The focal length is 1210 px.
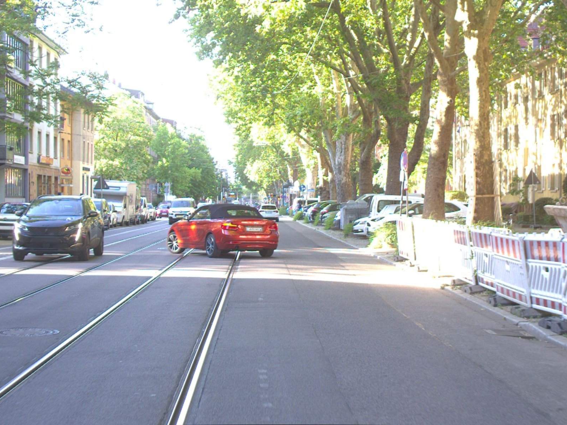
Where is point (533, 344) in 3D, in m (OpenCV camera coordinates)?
(2.91, 1.52, 14.13)

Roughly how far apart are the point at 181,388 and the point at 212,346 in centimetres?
305

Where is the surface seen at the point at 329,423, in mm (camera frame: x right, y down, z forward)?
(318, 1434, 8327)

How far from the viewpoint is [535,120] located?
7967cm

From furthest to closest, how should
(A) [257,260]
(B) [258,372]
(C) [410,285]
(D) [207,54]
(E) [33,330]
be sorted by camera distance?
(D) [207,54]
(A) [257,260]
(C) [410,285]
(E) [33,330]
(B) [258,372]

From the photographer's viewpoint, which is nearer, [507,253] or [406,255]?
[507,253]

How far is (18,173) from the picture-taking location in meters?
77.2

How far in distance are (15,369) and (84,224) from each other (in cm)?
1965

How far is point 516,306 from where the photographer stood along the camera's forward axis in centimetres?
1798

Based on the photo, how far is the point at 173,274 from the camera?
2452cm

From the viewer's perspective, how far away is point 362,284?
22.4 meters

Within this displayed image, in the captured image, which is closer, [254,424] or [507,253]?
[254,424]

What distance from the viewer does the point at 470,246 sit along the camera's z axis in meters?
21.4

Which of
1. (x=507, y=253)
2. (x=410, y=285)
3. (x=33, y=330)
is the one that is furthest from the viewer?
(x=410, y=285)

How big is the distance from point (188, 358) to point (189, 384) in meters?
1.51

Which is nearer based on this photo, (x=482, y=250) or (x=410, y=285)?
(x=482, y=250)

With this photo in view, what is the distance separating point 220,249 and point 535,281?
16.3 m

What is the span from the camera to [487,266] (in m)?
20.4

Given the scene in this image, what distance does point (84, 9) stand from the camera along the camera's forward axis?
179 feet

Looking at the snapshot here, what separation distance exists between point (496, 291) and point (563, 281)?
482 cm

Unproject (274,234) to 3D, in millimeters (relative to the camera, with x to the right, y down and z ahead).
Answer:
(-224, 565, 31475)

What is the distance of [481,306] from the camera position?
1896 centimetres

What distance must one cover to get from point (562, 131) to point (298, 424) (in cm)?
6692
